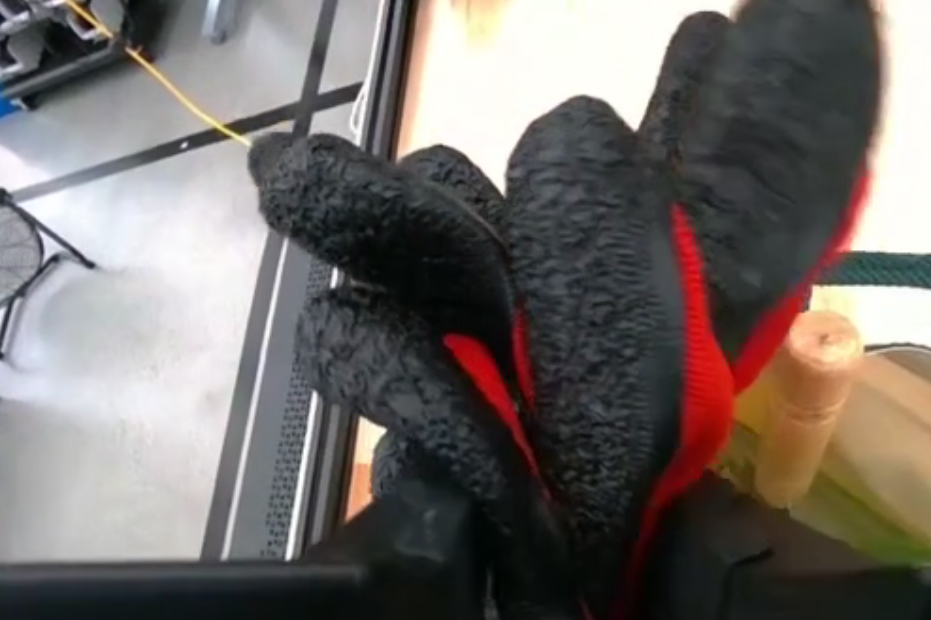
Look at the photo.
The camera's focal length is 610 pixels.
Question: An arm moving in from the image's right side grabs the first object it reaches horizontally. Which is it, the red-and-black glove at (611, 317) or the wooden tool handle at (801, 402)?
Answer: the wooden tool handle

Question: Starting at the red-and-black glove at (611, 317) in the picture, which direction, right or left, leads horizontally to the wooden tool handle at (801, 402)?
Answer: right

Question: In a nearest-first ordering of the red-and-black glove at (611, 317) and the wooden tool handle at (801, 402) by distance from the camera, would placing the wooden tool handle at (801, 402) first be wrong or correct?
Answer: wrong

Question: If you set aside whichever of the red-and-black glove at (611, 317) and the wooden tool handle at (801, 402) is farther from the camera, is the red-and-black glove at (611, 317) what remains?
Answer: yes

